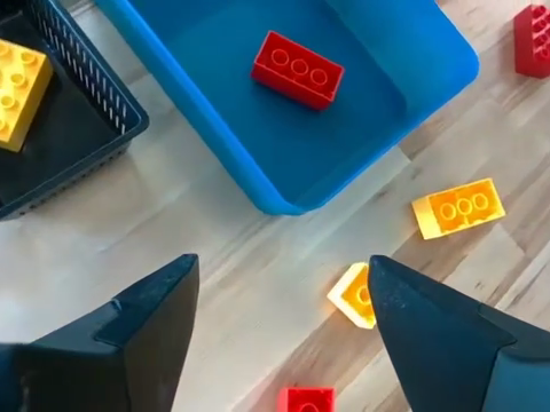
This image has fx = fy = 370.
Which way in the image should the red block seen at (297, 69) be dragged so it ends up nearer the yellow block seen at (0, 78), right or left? Left.
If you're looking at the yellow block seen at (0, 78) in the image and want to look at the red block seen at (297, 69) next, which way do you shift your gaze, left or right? Right.
